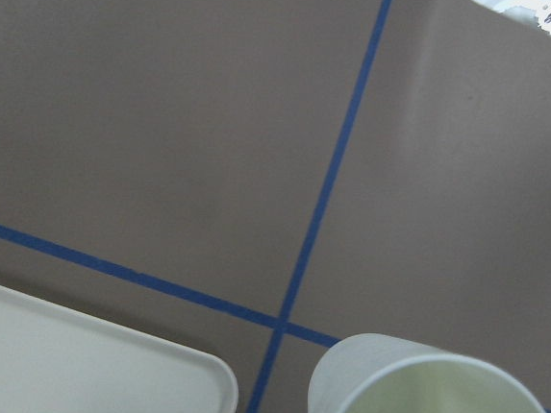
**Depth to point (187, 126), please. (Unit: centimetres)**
42.9 centimetres.

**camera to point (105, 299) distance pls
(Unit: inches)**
14.8 inches.

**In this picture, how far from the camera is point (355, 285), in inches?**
17.4 inches.

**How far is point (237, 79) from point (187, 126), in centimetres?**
7.4 centimetres.

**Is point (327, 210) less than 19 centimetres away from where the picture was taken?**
No.

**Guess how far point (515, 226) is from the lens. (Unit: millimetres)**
514 millimetres.

